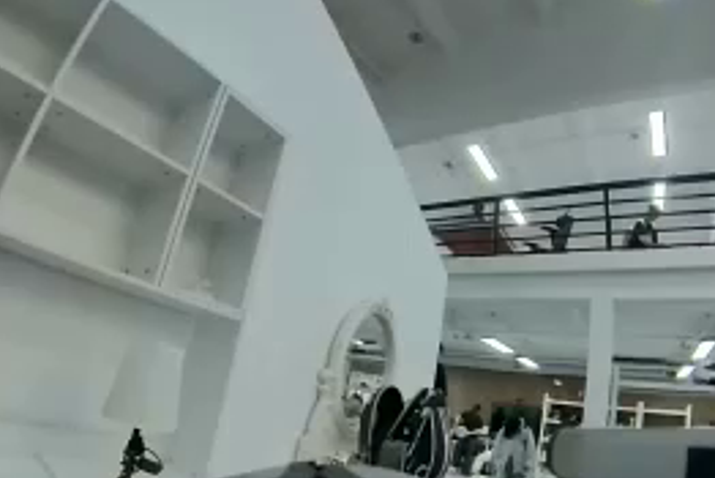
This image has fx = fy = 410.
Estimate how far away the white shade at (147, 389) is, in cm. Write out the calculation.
Real size ~ 19.0 cm
Opposite edges: (136, 428), (162, 341)
Apparent size = sqrt((162 - 136)**2 + (428 - 341)**2) = 91 px
Distance = focal length * real size / apparent size = 410 * 19.0 / 91 = 85.6 cm
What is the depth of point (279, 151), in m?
1.404
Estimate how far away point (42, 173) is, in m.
1.012
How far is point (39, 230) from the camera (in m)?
1.008
